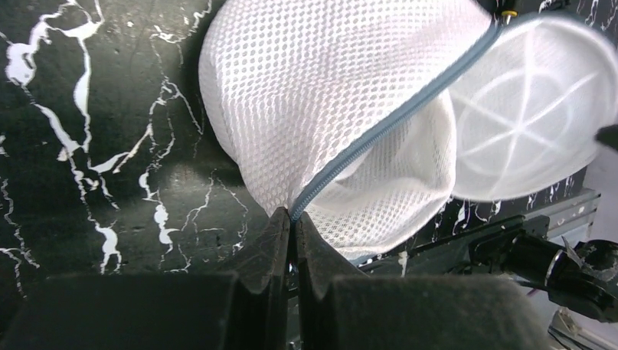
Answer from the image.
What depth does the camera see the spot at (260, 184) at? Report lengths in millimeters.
148 millimeters

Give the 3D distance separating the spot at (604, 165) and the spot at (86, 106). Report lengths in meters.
0.792 meters

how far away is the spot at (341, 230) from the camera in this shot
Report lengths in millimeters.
173 millimeters

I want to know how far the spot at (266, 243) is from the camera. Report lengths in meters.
0.100 meters

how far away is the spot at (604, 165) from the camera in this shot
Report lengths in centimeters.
61.4 centimeters

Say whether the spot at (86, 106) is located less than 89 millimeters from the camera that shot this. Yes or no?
No

